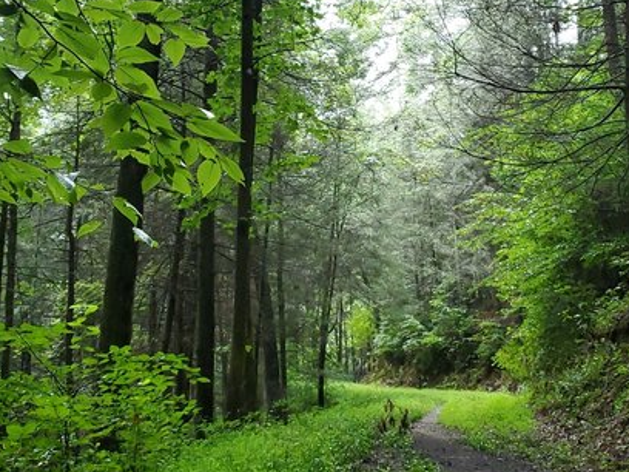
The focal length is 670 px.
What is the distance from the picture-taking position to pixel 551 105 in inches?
508

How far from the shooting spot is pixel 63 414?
545cm

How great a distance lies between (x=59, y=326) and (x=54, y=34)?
4.33m

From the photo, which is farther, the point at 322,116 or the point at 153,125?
the point at 322,116

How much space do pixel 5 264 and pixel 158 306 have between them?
562cm

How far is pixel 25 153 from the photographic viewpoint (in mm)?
2280

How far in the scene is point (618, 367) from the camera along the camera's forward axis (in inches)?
449

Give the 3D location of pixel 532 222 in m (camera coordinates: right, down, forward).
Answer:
(5.38, -0.35, 16.33)

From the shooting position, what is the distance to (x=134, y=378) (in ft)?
22.7

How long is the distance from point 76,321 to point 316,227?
1378 centimetres

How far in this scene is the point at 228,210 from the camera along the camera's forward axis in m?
16.9

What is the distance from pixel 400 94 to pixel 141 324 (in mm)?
14280

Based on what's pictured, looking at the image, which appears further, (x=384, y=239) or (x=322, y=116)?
(x=384, y=239)

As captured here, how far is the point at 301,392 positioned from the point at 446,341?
9.94m

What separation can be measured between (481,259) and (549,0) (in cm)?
1874

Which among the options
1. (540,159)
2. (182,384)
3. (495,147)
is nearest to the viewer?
(540,159)

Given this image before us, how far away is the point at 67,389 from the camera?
664cm

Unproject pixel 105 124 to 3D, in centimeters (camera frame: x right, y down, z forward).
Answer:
(-54, -30, 178)

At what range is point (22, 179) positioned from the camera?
2205mm

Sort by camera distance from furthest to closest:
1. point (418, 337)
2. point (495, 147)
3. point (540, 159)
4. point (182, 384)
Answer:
point (418, 337) > point (182, 384) > point (495, 147) > point (540, 159)

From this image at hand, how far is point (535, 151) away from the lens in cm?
1309

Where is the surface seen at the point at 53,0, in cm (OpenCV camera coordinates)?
(-76, -69, 195)

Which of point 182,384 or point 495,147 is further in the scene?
point 182,384
